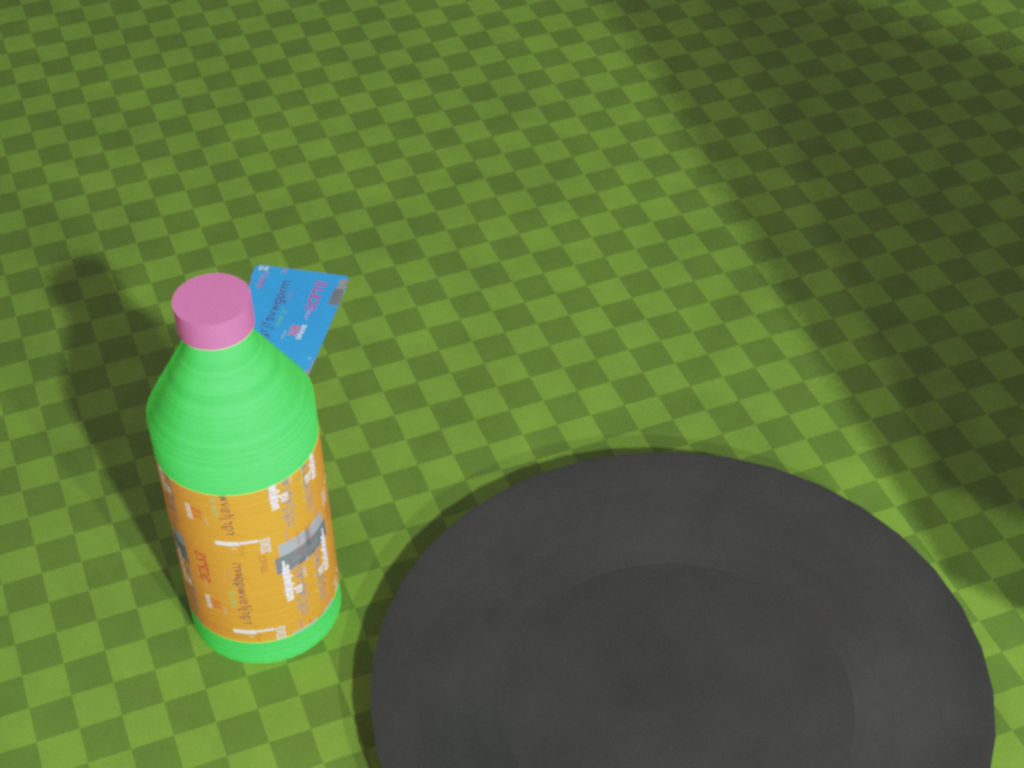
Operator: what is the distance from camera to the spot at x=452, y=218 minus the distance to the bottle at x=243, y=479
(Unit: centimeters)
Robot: 30.5 centimetres
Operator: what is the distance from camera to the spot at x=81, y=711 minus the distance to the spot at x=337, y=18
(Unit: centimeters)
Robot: -39.1 centimetres
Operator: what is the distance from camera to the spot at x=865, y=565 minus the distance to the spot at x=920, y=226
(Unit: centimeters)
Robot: -19.4 centimetres
